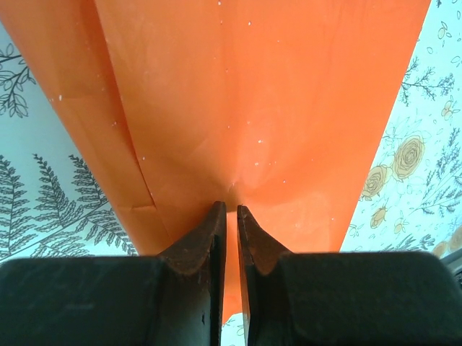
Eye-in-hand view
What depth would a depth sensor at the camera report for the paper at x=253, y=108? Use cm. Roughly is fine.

14 cm

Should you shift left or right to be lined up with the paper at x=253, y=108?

right

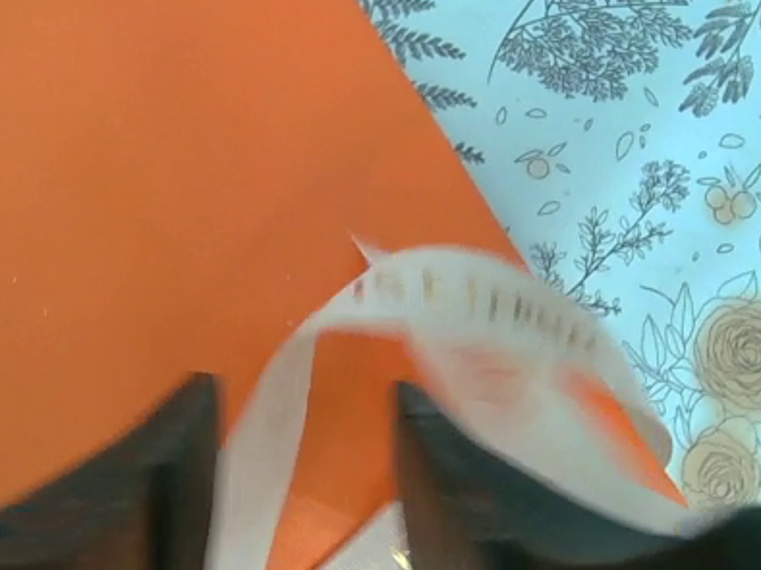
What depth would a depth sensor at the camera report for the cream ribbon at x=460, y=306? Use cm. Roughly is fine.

19 cm

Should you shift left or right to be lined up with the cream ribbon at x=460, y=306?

right

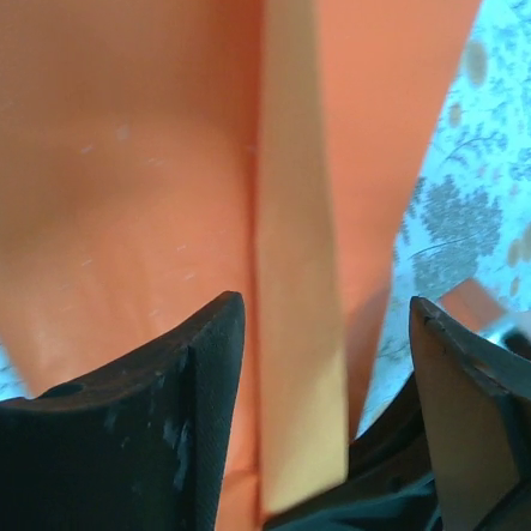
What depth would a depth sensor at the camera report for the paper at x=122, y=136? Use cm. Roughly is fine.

19 cm

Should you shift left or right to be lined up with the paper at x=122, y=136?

left

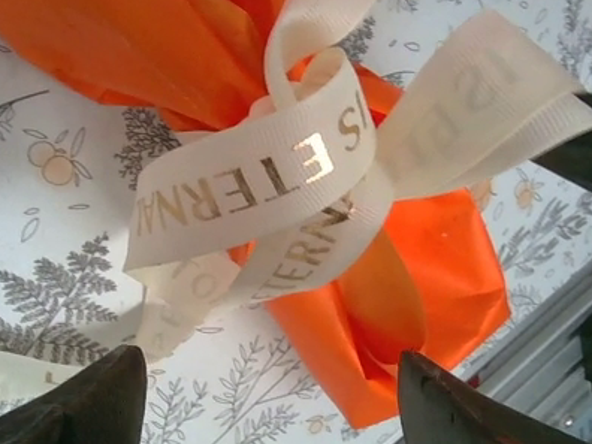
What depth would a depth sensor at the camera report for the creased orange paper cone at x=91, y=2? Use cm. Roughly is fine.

14 cm

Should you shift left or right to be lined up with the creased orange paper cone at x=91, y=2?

left

